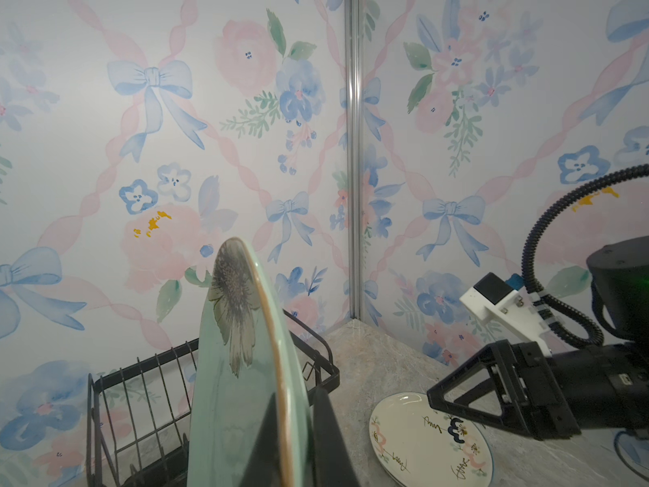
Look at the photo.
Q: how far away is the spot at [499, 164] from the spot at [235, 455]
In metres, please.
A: 0.667 m
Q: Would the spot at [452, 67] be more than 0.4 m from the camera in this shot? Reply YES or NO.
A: YES
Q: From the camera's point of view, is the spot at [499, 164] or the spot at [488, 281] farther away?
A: The spot at [499, 164]
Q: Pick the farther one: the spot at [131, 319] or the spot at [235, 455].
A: The spot at [131, 319]
